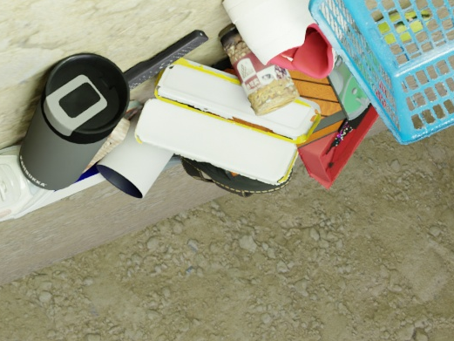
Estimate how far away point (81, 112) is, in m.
0.835
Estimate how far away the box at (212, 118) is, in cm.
98.2
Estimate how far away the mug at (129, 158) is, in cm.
112.4
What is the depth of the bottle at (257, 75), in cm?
92.1
